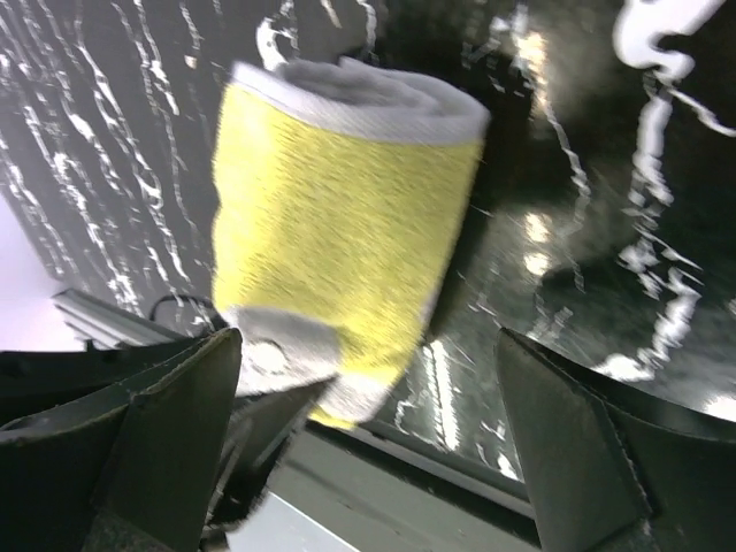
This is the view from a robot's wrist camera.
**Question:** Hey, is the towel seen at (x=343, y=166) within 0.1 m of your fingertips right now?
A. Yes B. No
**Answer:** A.

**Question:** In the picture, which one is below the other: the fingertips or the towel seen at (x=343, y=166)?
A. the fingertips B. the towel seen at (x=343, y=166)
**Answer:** A.

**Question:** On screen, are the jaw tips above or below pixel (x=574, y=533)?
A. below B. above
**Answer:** B.

